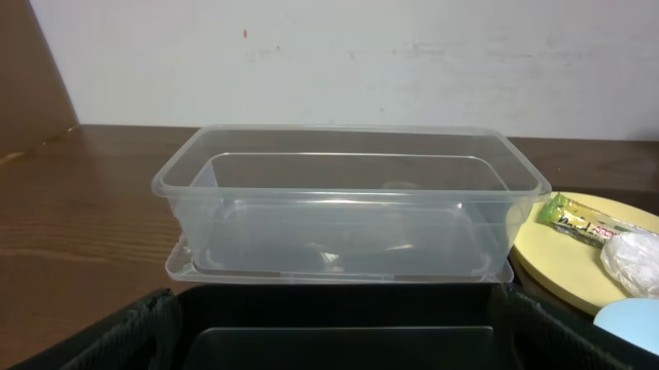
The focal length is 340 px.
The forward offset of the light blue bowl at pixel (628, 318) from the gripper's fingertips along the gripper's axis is 9.5 cm.
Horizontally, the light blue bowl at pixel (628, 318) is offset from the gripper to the right.
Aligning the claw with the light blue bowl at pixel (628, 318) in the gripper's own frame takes 20.5 cm to the right and 11.1 cm down.
